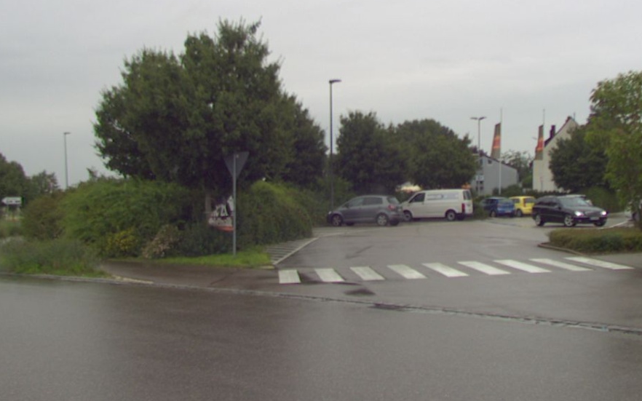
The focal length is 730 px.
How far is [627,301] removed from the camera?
10.2 metres

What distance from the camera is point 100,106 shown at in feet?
84.0

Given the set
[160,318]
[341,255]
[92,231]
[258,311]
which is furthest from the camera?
[92,231]

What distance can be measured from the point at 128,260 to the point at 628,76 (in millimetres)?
14256

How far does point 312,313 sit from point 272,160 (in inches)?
409

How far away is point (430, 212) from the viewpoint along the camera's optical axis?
4584 cm

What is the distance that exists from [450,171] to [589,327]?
42.8 metres

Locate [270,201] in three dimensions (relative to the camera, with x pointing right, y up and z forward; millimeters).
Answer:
(-1713, -56, 24649)

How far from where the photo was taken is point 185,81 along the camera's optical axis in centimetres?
1812

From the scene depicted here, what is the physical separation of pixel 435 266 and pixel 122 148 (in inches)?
511

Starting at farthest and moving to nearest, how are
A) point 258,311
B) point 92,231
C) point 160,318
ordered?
point 92,231 → point 258,311 → point 160,318

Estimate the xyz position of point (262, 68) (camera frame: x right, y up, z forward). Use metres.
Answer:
(-1.58, 3.45, 19.46)

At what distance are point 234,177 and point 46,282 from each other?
17.0 feet

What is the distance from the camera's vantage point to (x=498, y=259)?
16476 mm

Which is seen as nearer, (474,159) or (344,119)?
(344,119)

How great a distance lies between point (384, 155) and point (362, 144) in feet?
5.17

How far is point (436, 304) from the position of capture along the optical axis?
35.1ft

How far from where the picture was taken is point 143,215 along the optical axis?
72.2 ft

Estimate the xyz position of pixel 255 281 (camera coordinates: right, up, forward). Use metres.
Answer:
(-1.29, -1.53, 14.15)

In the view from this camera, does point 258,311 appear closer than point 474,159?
Yes

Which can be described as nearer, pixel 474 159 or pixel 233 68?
pixel 233 68

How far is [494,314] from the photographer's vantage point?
31.9ft

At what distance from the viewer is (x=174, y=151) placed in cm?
1939
